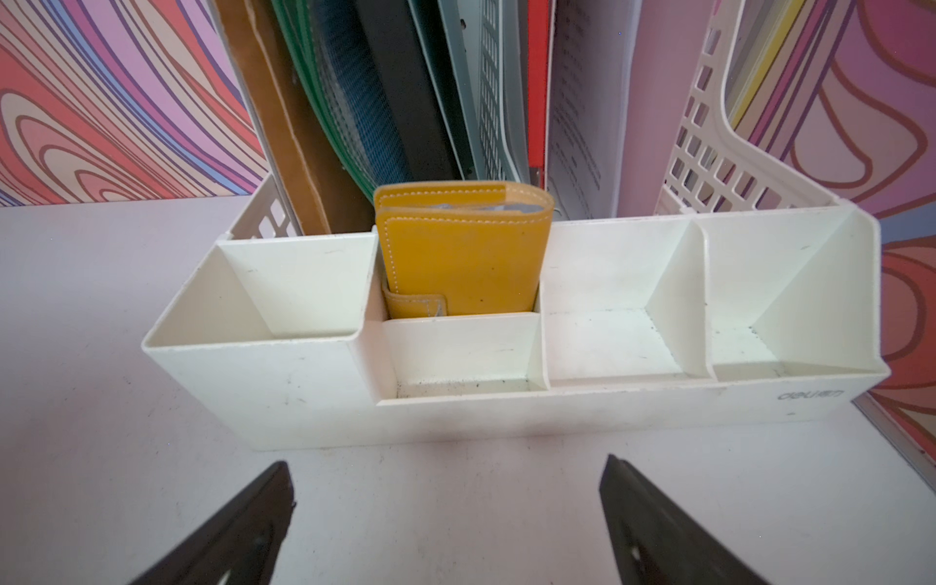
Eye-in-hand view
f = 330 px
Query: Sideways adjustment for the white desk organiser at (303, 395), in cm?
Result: Close to 6.5 cm left.
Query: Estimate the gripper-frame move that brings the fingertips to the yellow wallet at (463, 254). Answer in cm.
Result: You'd move 0.4 cm right, 3.8 cm up and 7.1 cm forward.
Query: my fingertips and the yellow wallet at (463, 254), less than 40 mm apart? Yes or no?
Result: No
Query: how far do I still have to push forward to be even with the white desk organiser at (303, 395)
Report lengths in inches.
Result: Around 1.8 in to go.
